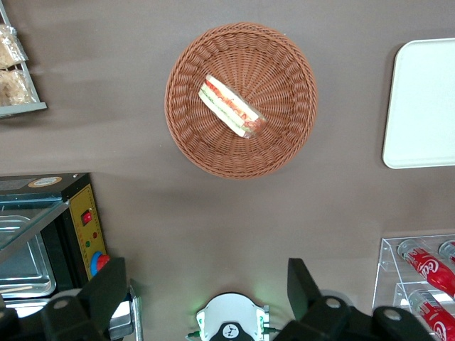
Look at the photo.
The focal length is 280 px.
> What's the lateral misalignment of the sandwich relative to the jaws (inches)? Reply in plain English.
Centering the tool tip on the sandwich calls for a sideways translation of 0.5 in to the right.
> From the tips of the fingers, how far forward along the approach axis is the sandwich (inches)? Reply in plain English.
Ignoring sideways offset, the sandwich is ahead of the fingertips along the approach axis by 13.5 in.
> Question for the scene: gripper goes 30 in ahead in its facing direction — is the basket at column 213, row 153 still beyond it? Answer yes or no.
No.
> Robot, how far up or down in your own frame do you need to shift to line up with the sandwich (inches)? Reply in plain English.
In the wrist camera image, the vertical offset of the sandwich from the gripper's pointing line is 4.5 in up.
